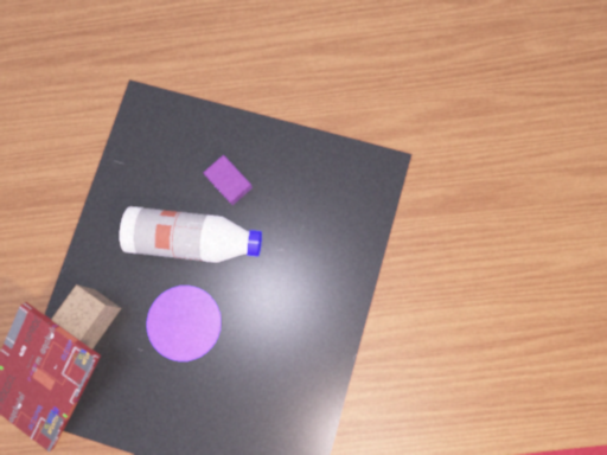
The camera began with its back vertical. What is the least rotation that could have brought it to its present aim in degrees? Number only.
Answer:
79
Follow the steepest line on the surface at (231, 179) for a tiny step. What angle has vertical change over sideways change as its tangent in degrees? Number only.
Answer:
0
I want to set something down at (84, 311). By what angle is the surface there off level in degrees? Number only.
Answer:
0
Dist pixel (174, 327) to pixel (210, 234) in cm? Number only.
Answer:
13
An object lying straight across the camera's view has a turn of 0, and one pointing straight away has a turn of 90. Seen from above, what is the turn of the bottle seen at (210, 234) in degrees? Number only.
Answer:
7
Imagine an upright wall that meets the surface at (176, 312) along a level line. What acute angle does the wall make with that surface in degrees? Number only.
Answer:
90
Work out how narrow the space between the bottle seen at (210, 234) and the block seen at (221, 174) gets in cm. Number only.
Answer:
2
